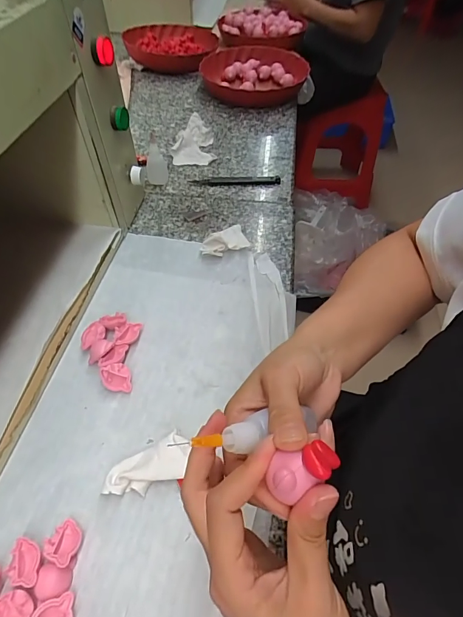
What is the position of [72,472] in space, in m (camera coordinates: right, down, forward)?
(-0.150, 0.155, 0.351)

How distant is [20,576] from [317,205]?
153.0 centimetres

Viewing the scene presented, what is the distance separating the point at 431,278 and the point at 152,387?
298mm

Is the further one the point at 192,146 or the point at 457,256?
the point at 192,146

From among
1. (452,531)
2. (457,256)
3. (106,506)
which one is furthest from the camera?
(106,506)

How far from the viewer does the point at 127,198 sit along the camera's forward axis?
0.560 m

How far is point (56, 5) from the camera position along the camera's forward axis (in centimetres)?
34.3

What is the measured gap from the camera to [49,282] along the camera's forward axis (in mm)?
461

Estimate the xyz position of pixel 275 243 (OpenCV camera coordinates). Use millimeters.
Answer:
(66, -97, 555)

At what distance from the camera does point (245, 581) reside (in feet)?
0.545

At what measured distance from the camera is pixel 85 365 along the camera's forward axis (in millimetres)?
422

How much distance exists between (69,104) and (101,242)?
0.551ft

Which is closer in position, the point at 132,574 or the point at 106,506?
the point at 132,574

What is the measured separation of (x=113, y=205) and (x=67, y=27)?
19.9 cm

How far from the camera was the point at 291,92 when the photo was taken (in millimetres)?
826

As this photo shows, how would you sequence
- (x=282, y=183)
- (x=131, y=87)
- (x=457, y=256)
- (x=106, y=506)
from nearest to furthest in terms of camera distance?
(x=457, y=256)
(x=106, y=506)
(x=282, y=183)
(x=131, y=87)

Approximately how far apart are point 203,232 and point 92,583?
43.7 centimetres

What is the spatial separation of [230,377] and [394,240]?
0.222 meters

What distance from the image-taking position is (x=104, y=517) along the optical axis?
0.329 meters

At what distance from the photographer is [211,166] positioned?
68.8 cm

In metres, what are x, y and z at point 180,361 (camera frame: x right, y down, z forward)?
(-0.058, 0.060, 0.424)

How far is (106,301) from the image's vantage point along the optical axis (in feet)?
1.569

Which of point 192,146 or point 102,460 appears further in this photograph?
point 192,146
